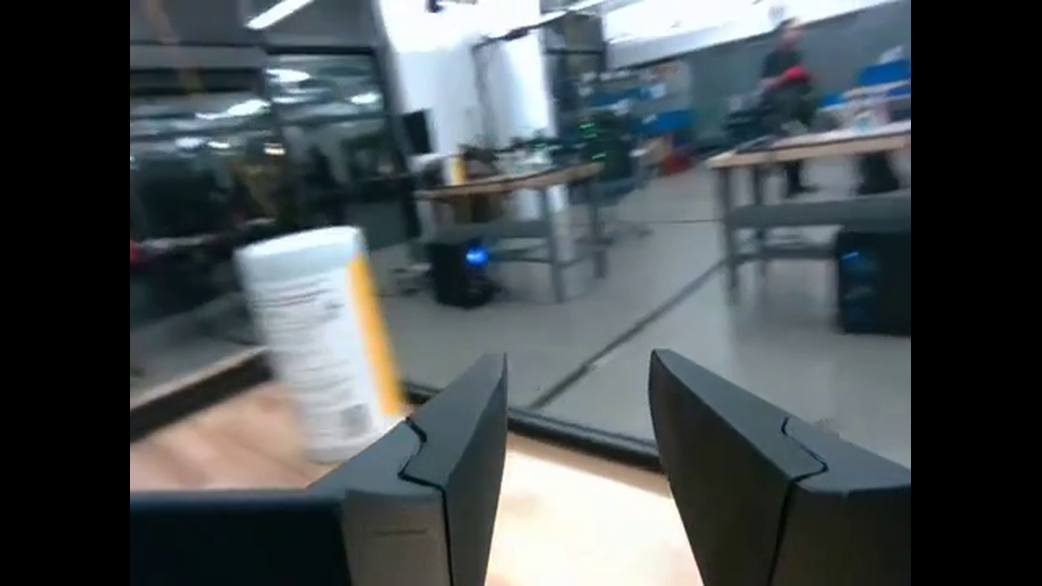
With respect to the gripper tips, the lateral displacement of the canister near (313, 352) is 212 millimeters to the left.
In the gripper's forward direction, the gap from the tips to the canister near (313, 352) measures 324 millimeters.
